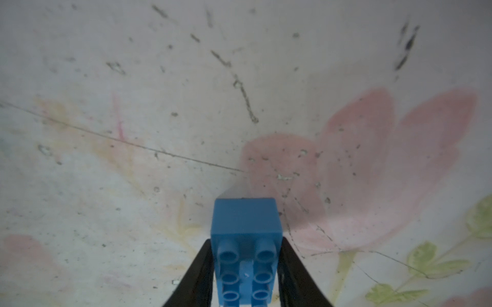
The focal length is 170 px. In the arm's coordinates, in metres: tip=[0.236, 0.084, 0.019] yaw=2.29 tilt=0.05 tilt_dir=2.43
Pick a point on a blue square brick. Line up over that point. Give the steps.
Blue square brick: pixel (246, 227)
Spot straight below the gripper: (244, 248)
Offset right in the picture ≈ 0.001 m
Offset up in the picture ≈ 0.023 m
Picture right, in the arm's axes = (cos(yaw), sin(yaw)) = (cos(2.29), sin(2.29)) = (-0.659, 0.752)
Picture up, in the arm's axes = (-sin(yaw), cos(yaw)) = (-0.752, -0.659)
Move = offset right × picture right + offset up × picture up = 0.001 × (-0.659, 0.752) + 0.023 × (-0.752, -0.659) = (-0.018, -0.014) m
Goal = tip + move = (0.236, 0.084) + (-0.018, -0.014) = (0.218, 0.070) m
Distance to move = √((-0.018)² + (-0.014)²) = 0.023 m
Already lined up (within 0.02 m)? 0.023 ≥ 0.02, so no
